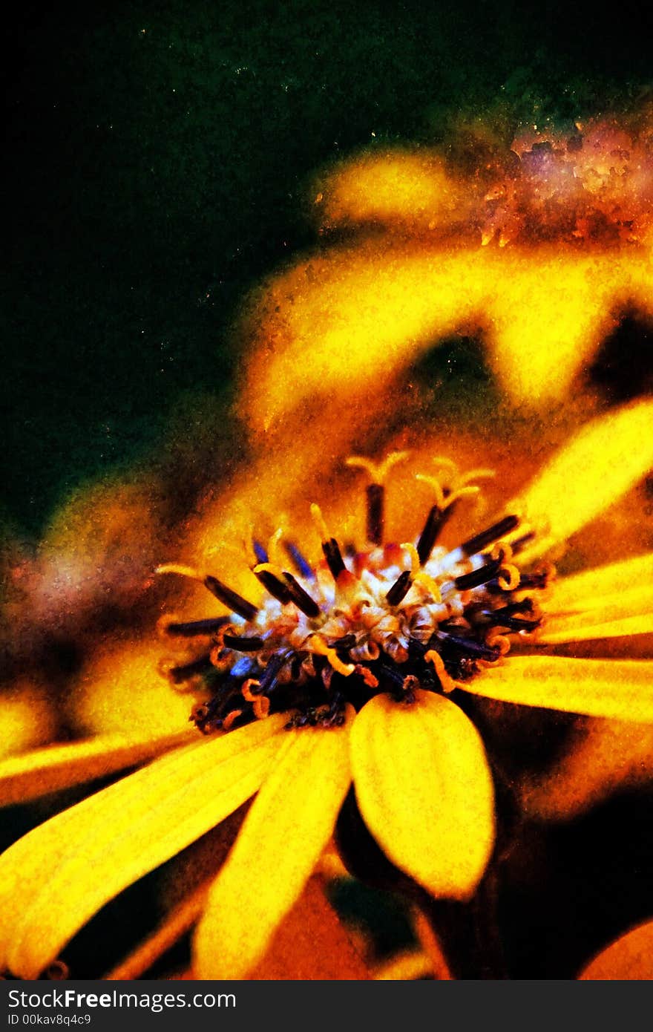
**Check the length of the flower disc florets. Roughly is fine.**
21 millimeters

